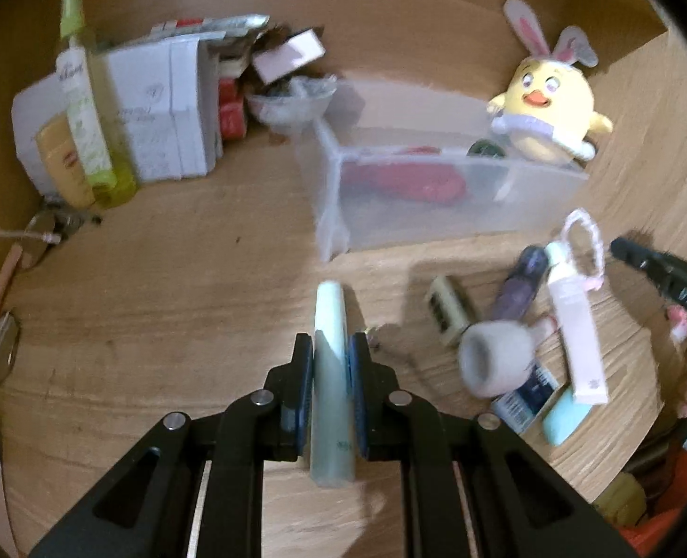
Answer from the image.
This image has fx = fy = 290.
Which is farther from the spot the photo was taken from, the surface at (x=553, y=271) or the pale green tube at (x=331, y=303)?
The surface at (x=553, y=271)

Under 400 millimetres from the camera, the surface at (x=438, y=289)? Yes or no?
Yes

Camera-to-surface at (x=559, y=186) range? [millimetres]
193 millimetres

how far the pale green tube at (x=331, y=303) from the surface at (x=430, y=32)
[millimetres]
405 millimetres

